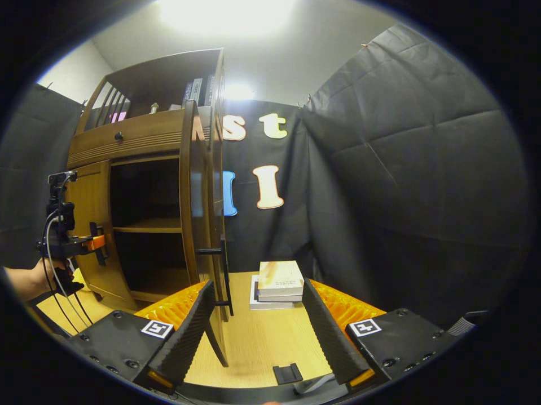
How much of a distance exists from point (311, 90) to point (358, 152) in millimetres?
1018

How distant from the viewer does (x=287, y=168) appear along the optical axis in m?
1.25

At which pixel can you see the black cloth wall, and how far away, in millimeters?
(404,196), 477 millimeters

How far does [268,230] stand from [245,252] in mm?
225

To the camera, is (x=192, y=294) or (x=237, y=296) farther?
(x=237, y=296)

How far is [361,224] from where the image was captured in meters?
0.73

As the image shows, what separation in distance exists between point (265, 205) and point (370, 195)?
701 millimetres

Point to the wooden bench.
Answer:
(257,343)

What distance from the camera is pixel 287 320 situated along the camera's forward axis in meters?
0.49

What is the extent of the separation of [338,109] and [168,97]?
0.90 meters

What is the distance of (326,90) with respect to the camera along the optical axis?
884 millimetres

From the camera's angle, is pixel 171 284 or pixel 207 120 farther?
pixel 171 284

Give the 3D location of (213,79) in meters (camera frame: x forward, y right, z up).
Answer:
(0.555, -0.223, 0.584)

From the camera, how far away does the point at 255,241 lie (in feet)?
3.84

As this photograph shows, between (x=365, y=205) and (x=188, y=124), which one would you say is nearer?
(x=188, y=124)

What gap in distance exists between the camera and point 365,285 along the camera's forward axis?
658 millimetres

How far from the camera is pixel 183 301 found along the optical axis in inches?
3.81

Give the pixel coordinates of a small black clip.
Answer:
[287, 373]

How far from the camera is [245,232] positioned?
1.16 metres

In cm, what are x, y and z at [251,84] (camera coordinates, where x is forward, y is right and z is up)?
(125.7, -14.5, 117.5)
